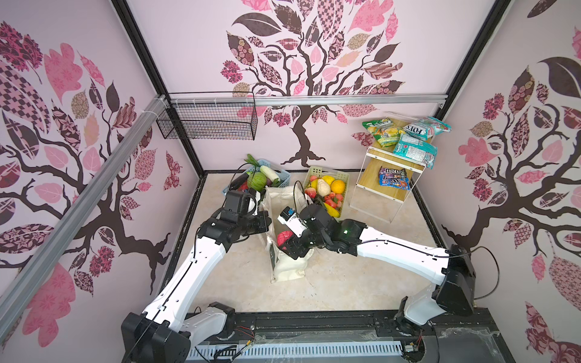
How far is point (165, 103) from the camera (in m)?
0.894
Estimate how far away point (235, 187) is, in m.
1.047
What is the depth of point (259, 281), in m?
0.860
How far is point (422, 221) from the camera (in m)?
1.031
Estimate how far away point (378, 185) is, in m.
0.953
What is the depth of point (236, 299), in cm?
82.3
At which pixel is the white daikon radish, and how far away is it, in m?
(272, 175), 1.153 m
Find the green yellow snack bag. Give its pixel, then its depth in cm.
(385, 132), 86.1 cm
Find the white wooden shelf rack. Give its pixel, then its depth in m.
(398, 155), 0.782 m
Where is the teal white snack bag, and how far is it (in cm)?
(426, 128), 83.5 cm
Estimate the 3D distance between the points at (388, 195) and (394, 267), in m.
0.297
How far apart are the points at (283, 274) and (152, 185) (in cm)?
62.0
